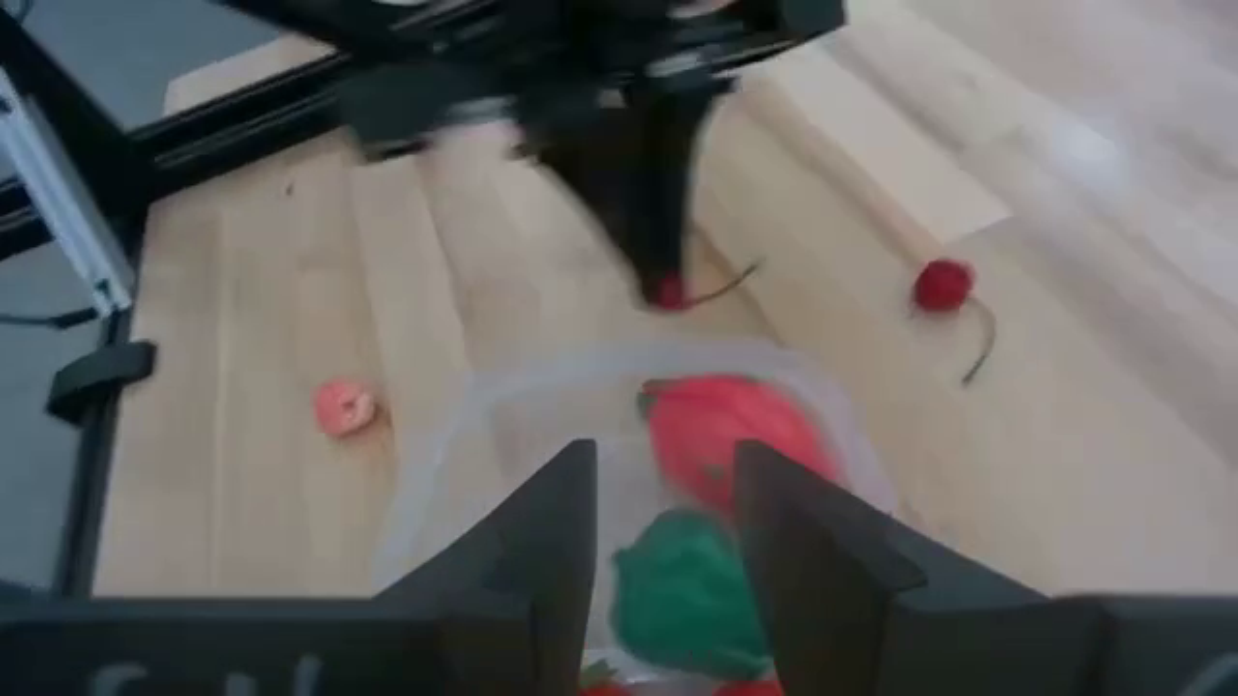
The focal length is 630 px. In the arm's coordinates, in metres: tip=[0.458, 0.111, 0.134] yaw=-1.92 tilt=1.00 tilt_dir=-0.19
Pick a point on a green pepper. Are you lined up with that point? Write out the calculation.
Green pepper: pixel (685, 625)
Where the gripper would land if lowered vertically: (727, 597)
Offset right in the picture ≈ -0.012 m
Offset up in the picture ≈ -0.007 m
Picture right, in the arm's axes = (cos(yaw), sin(yaw)) = (cos(-1.92), sin(-1.92)) = (-0.342, -0.940)
Picture up, in the arm's axes = (-sin(yaw), cos(yaw)) = (0.940, -0.342)
Move = offset right × picture right + offset up × picture up = -0.012 × (-0.342, -0.940) + (-0.007) × (0.940, -0.342) = (-0.002, 0.014) m
New position = tip + move = (0.458, 0.111) + (-0.002, 0.014) = (0.456, 0.125) m
Length of the move = √((-0.002)² + 0.014²) = 0.014 m
Lined up (within 0.02 m)? 0.014 < 0.02, so yes
